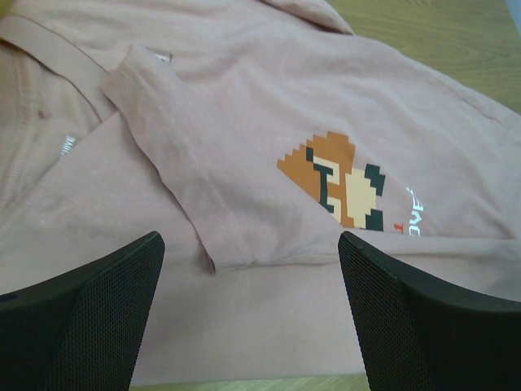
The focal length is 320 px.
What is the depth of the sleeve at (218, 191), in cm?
22.2
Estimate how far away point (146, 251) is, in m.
0.128
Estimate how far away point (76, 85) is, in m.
0.202
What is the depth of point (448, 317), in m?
0.062
